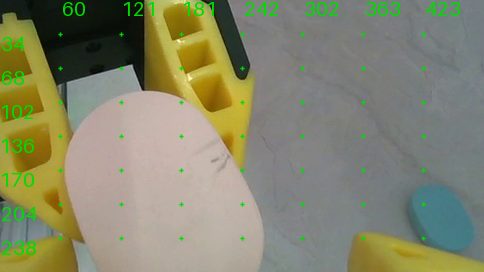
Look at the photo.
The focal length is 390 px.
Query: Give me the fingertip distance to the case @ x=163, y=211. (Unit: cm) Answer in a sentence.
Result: Measured at the fingertips, my distance to the case @ x=163, y=211 is 1.7 centimeters.
